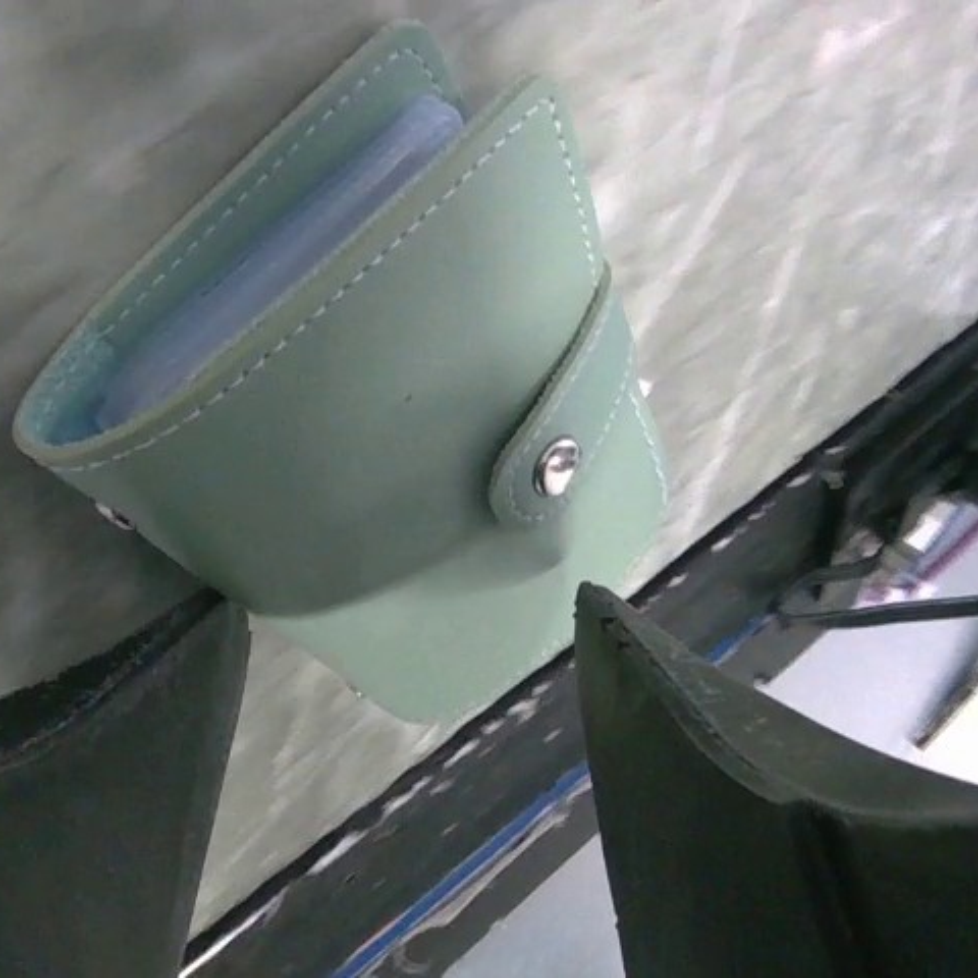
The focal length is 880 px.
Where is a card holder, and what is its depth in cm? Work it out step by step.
Location: (382, 457)
Endpoints: (228, 595), (586, 175)
Size in pixels = sqrt((586 - 228)^2 + (595 - 175)^2) = 552 px
Actual size: about 7.5 cm
Distance = focal length * actual size / size in pixels = 880 * 7.5 / 552 = 12.0 cm
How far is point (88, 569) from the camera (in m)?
0.13
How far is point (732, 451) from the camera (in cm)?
24.6
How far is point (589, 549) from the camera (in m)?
0.16
